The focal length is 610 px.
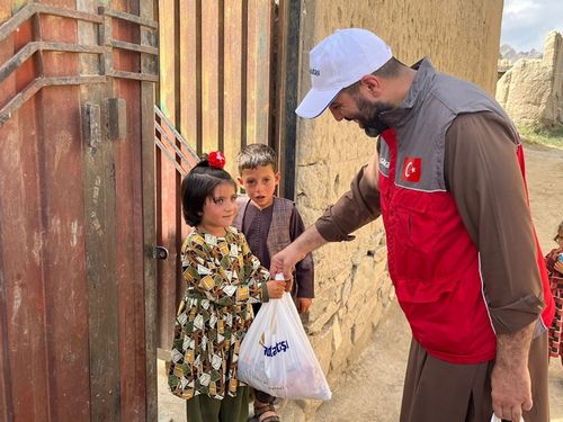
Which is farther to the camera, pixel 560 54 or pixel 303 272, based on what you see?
pixel 560 54

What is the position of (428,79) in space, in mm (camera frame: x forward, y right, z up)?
(1866, 456, 409)

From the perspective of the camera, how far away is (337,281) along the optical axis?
3.82m

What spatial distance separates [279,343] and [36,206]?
1.12 metres

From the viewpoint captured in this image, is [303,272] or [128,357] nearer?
[128,357]

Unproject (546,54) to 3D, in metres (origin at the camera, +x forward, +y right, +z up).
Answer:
(19.15, 8.51, 5.03)

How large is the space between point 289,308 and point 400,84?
105 centimetres

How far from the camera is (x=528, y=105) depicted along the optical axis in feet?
63.0

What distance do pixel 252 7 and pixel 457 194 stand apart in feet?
5.24

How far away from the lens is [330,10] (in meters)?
3.16

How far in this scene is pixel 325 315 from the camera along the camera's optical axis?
11.9 ft

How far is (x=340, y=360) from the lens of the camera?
13.3ft

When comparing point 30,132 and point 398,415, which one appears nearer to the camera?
point 30,132

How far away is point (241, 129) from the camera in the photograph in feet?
9.79

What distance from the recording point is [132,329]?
2.22 m

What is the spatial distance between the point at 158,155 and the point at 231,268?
2.52 ft

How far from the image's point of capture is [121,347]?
7.12 ft

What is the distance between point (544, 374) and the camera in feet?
6.73

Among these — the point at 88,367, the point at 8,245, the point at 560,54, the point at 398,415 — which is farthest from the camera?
the point at 560,54

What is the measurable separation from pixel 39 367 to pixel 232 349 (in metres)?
0.83

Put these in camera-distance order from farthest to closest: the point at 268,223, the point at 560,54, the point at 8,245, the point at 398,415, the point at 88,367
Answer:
the point at 560,54 → the point at 398,415 → the point at 268,223 → the point at 88,367 → the point at 8,245

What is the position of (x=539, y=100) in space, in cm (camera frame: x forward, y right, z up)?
(1905, 825, 352)

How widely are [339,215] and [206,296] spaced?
0.63m
